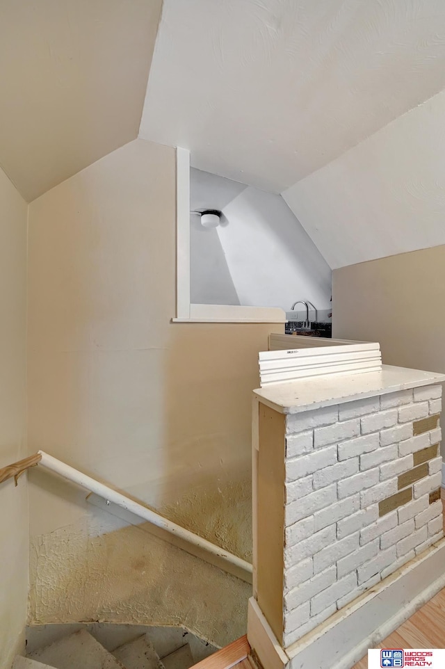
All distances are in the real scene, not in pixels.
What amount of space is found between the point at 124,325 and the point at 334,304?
162 centimetres

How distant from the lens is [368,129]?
131cm

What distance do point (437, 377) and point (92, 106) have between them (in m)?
1.64

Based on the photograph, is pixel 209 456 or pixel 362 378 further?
pixel 209 456

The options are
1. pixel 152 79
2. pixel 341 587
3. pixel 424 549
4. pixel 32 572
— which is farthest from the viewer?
pixel 32 572

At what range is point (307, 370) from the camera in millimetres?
874

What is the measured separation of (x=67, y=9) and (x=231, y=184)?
1.44 metres

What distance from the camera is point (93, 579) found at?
144cm

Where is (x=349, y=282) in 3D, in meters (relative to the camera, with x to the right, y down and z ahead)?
(0.95, -0.39, 2.01)

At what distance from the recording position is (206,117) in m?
1.35

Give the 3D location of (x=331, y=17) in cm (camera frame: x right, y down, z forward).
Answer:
(36, -106, 90)

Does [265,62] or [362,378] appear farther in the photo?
[265,62]

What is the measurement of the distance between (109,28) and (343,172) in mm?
1291

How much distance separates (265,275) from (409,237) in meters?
1.30

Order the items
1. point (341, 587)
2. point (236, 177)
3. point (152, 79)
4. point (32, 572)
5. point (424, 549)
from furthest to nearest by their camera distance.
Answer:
1. point (236, 177)
2. point (32, 572)
3. point (152, 79)
4. point (424, 549)
5. point (341, 587)

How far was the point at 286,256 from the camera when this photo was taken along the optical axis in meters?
2.58

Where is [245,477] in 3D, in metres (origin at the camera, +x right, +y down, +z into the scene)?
(0.16, 0.98, 1.83)

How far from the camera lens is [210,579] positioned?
167 centimetres

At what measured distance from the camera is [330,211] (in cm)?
181

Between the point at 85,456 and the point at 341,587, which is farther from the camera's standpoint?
the point at 85,456

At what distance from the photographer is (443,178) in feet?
4.09

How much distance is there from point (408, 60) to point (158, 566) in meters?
2.66

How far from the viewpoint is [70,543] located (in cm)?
141
